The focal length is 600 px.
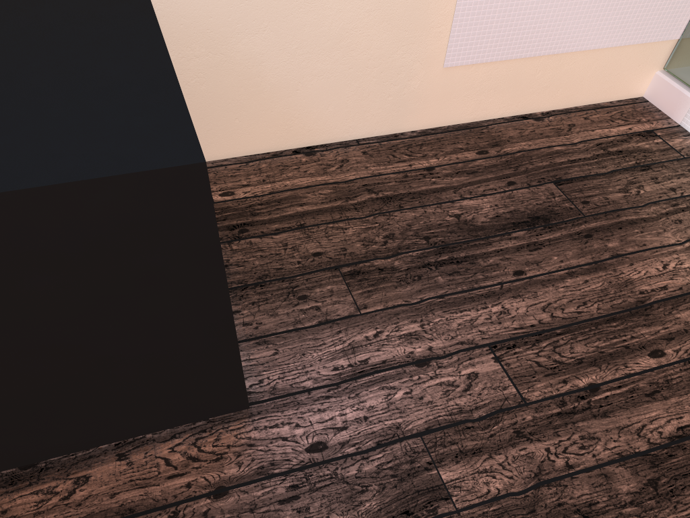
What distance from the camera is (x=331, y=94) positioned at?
84.6 inches

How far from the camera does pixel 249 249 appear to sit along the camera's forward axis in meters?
1.89

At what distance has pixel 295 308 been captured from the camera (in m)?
1.73

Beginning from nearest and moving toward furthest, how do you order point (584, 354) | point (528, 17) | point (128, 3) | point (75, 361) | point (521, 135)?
point (75, 361)
point (128, 3)
point (584, 354)
point (528, 17)
point (521, 135)

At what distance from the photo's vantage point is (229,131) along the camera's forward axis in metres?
2.13

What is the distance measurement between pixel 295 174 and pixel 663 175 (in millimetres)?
1392

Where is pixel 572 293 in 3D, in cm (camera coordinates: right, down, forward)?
(69, 3, 182)

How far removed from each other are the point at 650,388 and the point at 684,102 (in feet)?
4.86

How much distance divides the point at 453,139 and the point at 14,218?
1.85 m

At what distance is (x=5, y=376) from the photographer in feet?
3.59

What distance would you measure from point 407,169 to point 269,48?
0.65 meters

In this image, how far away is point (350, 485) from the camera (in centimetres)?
139

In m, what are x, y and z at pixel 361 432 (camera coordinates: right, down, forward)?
(0.04, 0.37, 1.48)

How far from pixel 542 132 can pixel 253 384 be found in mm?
1624

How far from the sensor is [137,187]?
85cm

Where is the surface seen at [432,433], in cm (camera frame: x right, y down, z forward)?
(22, 37, 149)

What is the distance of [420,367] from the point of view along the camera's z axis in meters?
1.61

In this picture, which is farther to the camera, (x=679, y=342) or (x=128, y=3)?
(x=679, y=342)

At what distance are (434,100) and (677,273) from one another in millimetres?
1068

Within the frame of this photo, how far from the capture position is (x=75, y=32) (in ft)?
3.66

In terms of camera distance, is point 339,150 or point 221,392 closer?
point 221,392

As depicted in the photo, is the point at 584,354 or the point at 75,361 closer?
the point at 75,361

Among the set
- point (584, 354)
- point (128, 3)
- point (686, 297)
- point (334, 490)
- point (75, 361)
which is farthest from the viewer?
point (686, 297)
